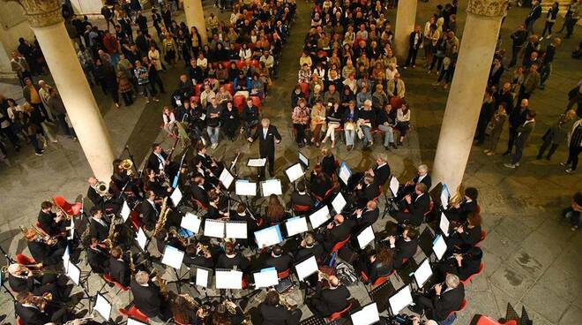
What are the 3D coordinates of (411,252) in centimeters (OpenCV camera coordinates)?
(204, 152, 710)

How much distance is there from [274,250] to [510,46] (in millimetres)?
14300

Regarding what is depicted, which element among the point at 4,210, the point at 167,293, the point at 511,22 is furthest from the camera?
the point at 511,22

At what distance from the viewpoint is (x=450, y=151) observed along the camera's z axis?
8.47 metres

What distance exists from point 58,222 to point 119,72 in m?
6.09

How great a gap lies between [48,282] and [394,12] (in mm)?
18633

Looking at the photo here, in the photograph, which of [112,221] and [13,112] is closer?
[112,221]

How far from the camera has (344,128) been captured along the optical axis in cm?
1081

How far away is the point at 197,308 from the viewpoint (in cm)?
654

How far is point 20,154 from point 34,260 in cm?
527

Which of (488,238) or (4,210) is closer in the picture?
(488,238)

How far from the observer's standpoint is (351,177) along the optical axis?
8953mm

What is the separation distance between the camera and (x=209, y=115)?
36.3 ft

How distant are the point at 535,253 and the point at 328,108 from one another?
5.80 meters

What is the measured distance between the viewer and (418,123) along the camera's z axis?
12023mm

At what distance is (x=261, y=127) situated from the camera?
956 cm

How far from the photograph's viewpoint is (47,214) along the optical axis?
8.09 meters

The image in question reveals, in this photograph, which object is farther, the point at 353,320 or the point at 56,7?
the point at 56,7

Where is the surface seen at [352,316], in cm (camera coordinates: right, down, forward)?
(86, 216, 587)

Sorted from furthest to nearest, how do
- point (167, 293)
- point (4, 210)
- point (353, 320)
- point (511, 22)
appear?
point (511, 22)
point (4, 210)
point (167, 293)
point (353, 320)

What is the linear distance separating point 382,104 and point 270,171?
3515mm

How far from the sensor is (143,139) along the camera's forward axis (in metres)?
12.0

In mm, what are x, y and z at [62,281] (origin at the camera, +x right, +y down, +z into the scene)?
(-4077, 2113, 7457)
